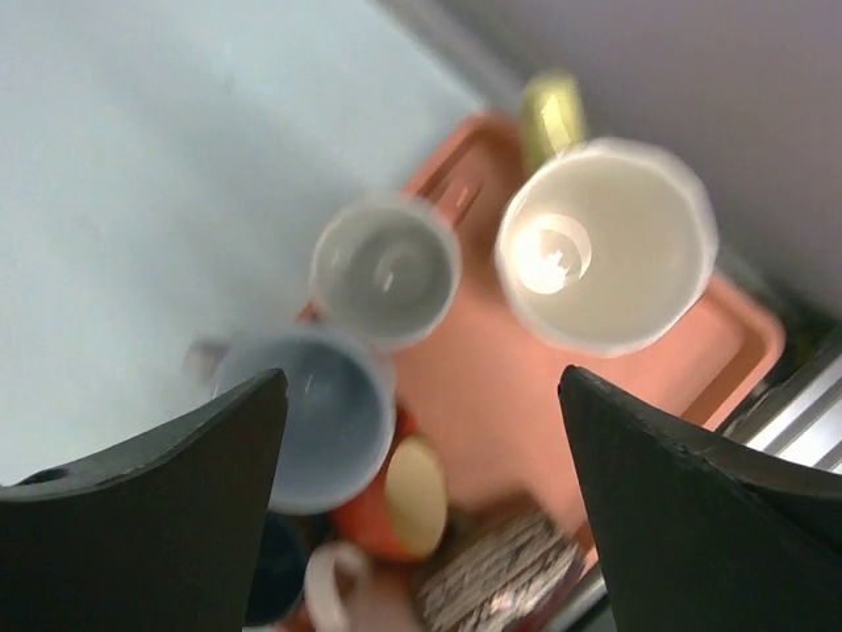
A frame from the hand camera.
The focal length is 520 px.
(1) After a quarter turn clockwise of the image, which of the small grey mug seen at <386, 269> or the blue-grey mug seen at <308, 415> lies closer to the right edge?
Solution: The small grey mug
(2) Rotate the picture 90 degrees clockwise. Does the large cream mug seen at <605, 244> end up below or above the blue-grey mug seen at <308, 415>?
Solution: Below
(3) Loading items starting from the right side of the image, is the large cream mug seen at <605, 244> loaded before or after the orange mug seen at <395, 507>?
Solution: Before
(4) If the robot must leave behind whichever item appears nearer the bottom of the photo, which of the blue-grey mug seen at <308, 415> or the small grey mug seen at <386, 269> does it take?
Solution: The small grey mug
